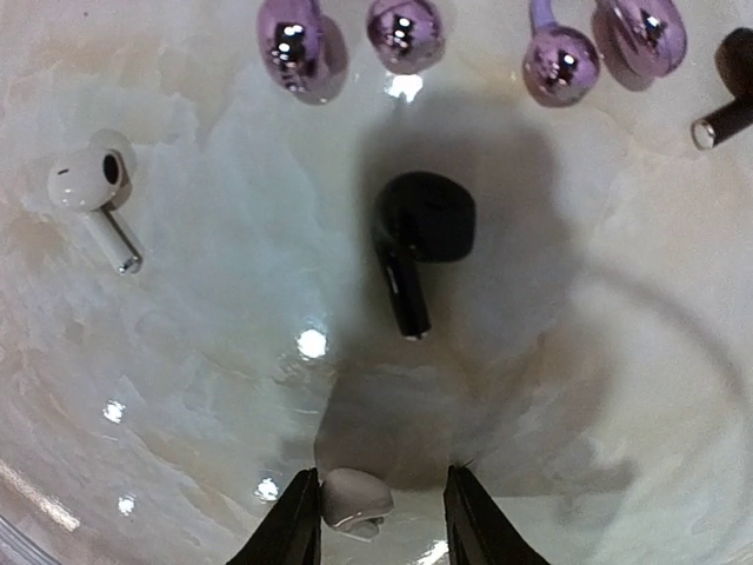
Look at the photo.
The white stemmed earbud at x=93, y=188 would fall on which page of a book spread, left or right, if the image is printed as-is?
Left.
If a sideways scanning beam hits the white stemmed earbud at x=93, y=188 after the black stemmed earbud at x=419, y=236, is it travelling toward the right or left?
Left.
